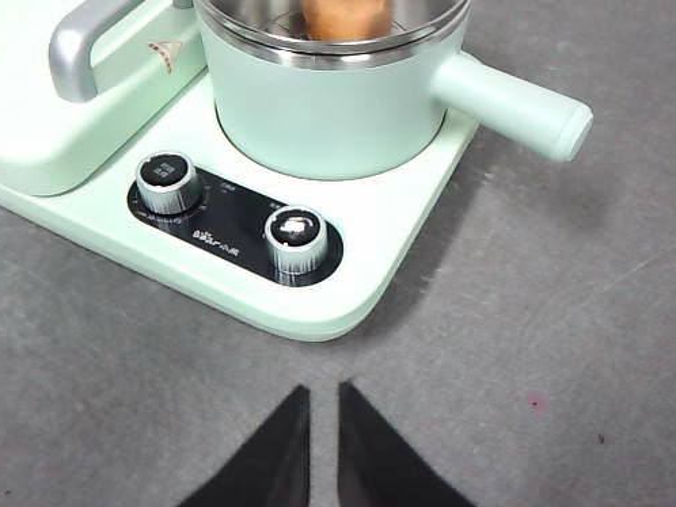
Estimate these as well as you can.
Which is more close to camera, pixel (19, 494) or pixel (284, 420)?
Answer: pixel (284, 420)
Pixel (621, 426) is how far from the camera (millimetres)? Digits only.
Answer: 336
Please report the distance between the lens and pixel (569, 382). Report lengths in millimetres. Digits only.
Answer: 351
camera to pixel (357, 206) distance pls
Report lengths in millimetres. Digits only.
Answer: 356
